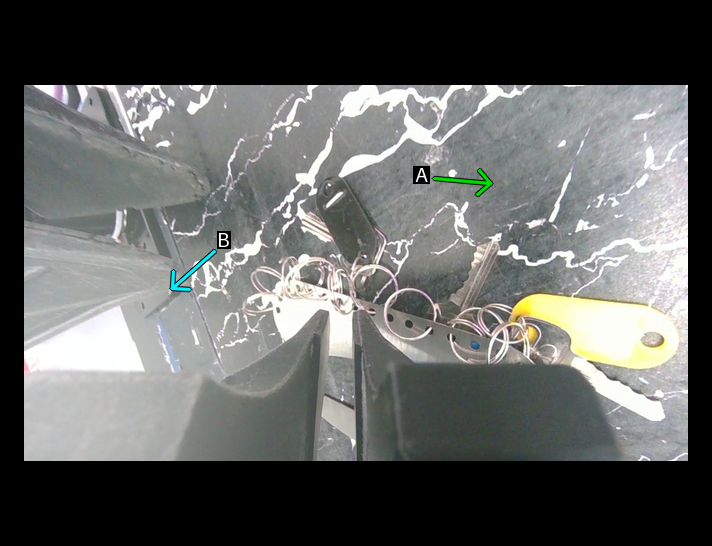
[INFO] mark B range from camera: 11.1 cm
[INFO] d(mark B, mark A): 12.2 cm
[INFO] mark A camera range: 13.1 cm
